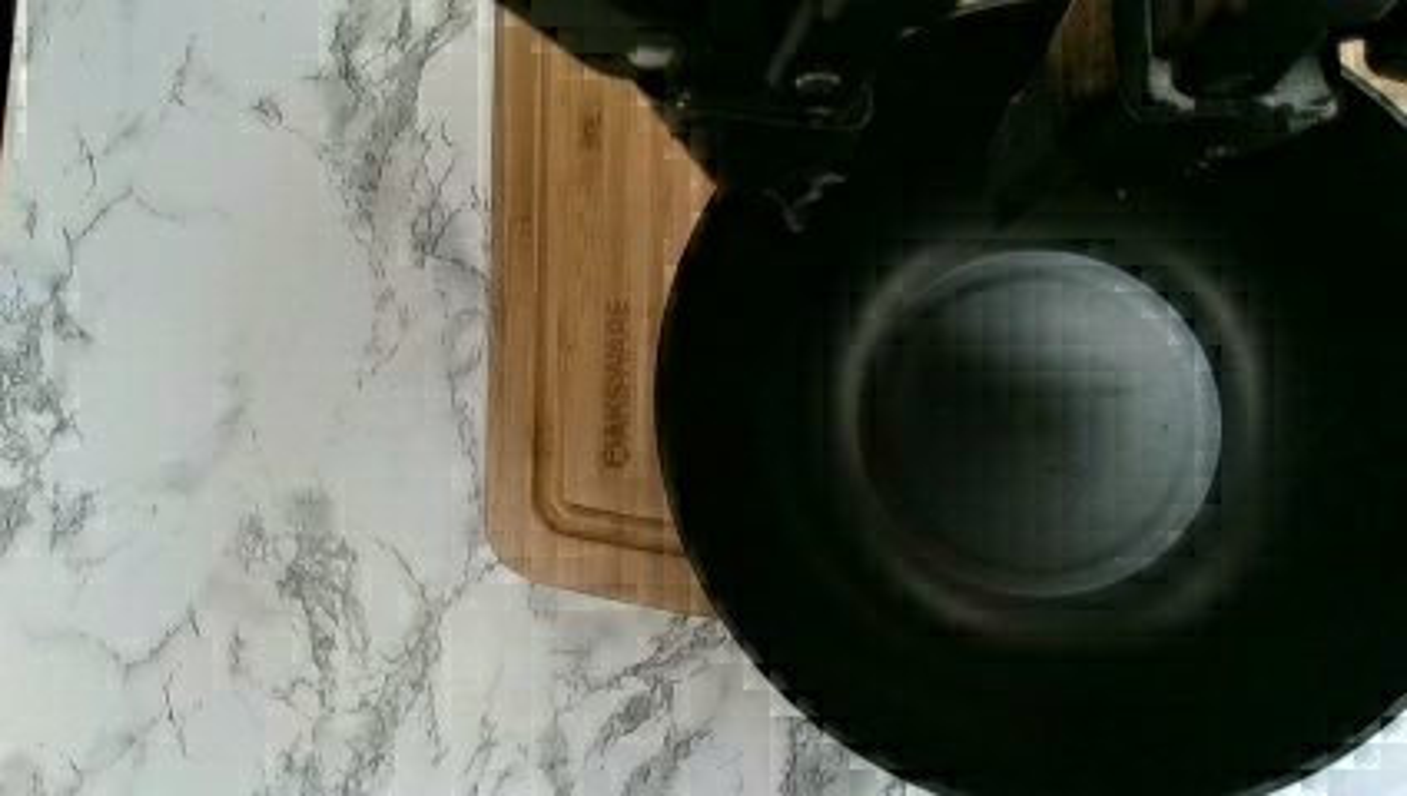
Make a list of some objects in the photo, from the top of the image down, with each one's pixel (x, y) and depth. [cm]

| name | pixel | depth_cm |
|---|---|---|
| wooden cutting board | [595, 203] | 30.5 |
| black wok | [1103, 489] | 26.4 |

